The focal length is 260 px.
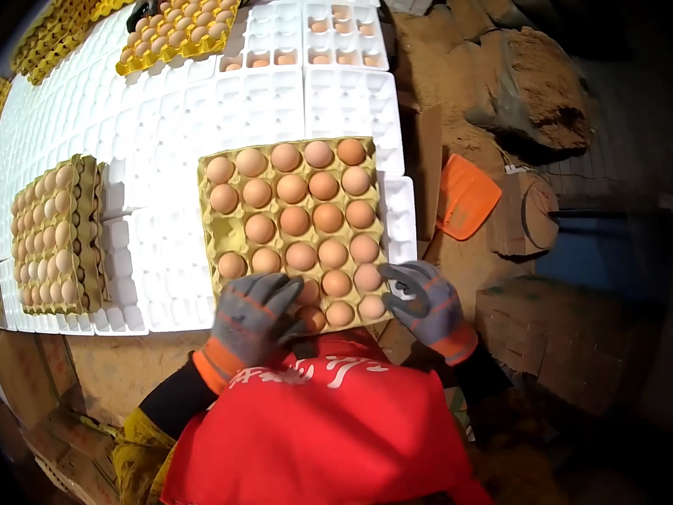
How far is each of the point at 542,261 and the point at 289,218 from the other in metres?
2.357

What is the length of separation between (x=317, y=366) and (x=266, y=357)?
0.068 m

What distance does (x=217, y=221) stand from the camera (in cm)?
35.3

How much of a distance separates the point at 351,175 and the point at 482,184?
4.378ft

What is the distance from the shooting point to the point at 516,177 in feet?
4.409

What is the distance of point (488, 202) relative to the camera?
1.417m

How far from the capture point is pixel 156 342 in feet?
3.773

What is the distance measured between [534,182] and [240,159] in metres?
1.688

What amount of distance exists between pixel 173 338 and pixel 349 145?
1431 millimetres

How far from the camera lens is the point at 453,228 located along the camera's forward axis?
1502mm

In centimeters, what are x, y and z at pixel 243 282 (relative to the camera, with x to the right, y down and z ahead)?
(-11.2, 3.5, 29.8)

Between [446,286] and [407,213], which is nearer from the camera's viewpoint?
[446,286]

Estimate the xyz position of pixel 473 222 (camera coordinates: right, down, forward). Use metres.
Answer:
(0.870, -0.199, 1.481)

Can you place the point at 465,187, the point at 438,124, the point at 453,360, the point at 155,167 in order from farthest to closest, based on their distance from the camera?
1. the point at 465,187
2. the point at 438,124
3. the point at 155,167
4. the point at 453,360

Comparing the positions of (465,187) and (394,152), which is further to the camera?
(465,187)

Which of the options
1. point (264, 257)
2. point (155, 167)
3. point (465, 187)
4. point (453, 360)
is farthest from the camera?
point (465, 187)

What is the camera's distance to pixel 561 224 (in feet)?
4.419

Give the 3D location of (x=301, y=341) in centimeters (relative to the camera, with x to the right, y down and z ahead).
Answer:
(-5.2, 12.9, 35.9)

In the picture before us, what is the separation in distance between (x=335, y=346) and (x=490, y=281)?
1.770 meters

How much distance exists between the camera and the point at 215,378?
0.259m

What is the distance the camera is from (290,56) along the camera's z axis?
1.450ft

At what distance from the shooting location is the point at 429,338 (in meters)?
0.305
